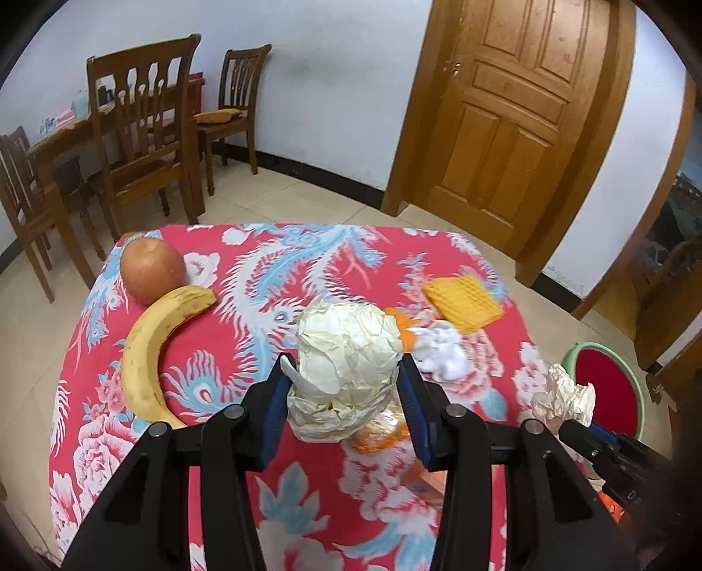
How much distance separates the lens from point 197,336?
0.741 ft

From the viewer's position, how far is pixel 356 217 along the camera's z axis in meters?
1.440

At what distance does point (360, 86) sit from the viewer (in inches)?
43.30

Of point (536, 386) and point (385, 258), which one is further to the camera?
point (385, 258)

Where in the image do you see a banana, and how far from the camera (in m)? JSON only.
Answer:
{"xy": [149, 352], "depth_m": 0.176}

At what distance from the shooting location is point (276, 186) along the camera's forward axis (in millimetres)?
1571

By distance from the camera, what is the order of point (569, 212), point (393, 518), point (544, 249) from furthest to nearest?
1. point (544, 249)
2. point (569, 212)
3. point (393, 518)

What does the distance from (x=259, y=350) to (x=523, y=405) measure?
0.902 ft

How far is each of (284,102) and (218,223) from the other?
85.6cm

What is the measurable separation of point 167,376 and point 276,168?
69.99 inches

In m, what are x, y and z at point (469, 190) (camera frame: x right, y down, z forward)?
(0.697, -0.587, 1.383)

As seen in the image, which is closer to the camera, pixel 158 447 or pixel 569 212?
pixel 158 447

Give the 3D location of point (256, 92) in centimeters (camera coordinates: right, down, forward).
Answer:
(-56.0, -120.1, 123.6)

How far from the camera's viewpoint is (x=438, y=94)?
1061mm

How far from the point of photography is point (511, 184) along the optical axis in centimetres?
121.5

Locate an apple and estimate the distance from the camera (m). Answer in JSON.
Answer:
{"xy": [152, 270], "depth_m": 0.206}

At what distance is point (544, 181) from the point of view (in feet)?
3.557

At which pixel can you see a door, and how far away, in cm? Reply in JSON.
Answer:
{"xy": [518, 110], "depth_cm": 94.7}

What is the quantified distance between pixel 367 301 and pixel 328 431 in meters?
0.200

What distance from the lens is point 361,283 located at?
31.1 centimetres

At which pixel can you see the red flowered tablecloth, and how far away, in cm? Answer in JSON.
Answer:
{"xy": [246, 272], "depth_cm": 29.1}

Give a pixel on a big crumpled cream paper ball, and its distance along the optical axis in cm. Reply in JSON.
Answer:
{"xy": [349, 352], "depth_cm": 9.8}
